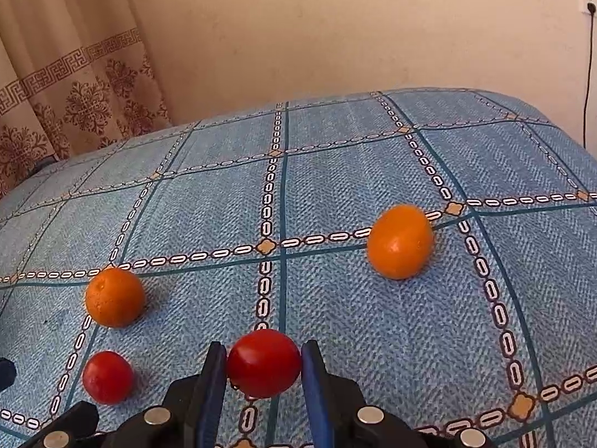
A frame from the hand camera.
Question: If the red tomato near (265, 359) and the small orange near (400, 240) traded places, would the small orange near (400, 240) then be on the left or right of the red tomato near (265, 359) in the photo?
Answer: left

Question: Reading the objects left to right like words in a sentence, does the red tomato near (265, 359) come after or before the small orange near (400, 240)?
Answer: before

